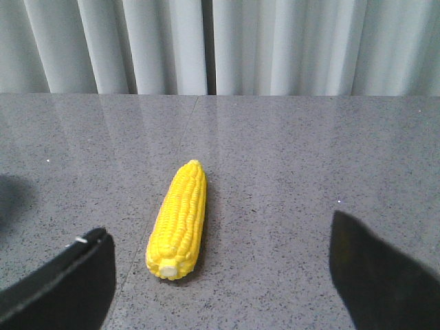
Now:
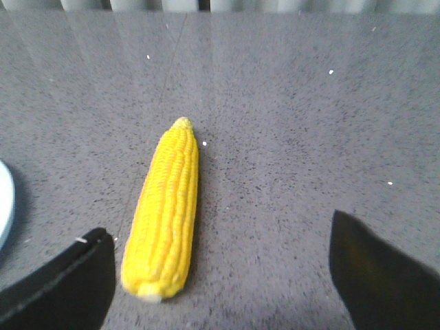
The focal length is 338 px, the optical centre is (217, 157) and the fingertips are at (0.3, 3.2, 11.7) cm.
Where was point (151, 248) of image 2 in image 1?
[170, 232]
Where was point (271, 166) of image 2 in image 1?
[264, 196]
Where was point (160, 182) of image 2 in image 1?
[177, 194]
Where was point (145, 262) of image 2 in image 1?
[166, 241]
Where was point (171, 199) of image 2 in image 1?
[186, 204]
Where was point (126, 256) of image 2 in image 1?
[151, 241]
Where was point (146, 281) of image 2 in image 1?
[166, 255]
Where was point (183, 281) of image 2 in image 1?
[193, 262]
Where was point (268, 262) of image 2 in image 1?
[261, 259]
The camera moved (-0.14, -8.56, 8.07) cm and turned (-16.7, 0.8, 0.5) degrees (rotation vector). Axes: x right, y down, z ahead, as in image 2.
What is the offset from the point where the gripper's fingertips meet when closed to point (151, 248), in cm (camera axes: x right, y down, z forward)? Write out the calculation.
Same point in image 1: (170, 232)
Lens distortion: small
Without the rotation = (170, 232) rotated by (16.7, -0.8, -0.5) degrees = (166, 133)
Disparity in y = 133 - 248 = -115 px
Pixels from centre = 133 - 157 = -24 px
Depth = (focal length × move down - pixels from centre × move ahead) / disparity = (338 × (-8.56) - (-24) × 8.07) / (-115) = (-2893.28 - (-193.68)) / (-115) = -2699.6 / (-115) = 23.5 cm
Right of the camera = (x - centre x) × depth / focal length = (151 - 217) × 23.5 / 338 = -4.6 cm
Down from the camera = (y - centre y) × depth / focal length = (248 - 157) × 23.5 / 338 = 6.3 cm
From the fingertips = (right, down, depth) - fingertips = (-4.6, 6.3, 23.5) - (0.3, 3.2, 11.7) = (-4.9, 3.1, 11.8) cm
Would the fingertips close on that exact spot? no
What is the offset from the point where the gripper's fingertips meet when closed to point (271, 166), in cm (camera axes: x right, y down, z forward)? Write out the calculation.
Same point in image 1: (264, 196)
Lens distortion: small
Without the rotation = (264, 196) rotated by (16.7, -0.8, -0.5) degrees = (259, 96)
Disparity in y = 96 - 166 = -70 px
Pixels from centre = 96 - 157 = -61 px
Depth = (focal length × move down - pixels from centre × move ahead) / disparity = (338 × (-8.56) - (-61) × 8.07) / (-70) = (-2893.28 - (-492.27)) / (-70) = -2401.01 / (-70) = 34.3 cm
Right of the camera = (x - centre x) × depth / focal length = (271 - 217) × 34.3 / 338 = 5.5 cm
Down from the camera = (y - centre y) × depth / focal length = (166 - 157) × 34.3 / 338 = 0.9 cm
From the fingertips = (right, down, depth) - fingertips = (5.5, 0.9, 34.3) - (0.3, 3.2, 11.7) = (5.2, -2.3, 22.6) cm
Would the fingertips close on that exact spot? no
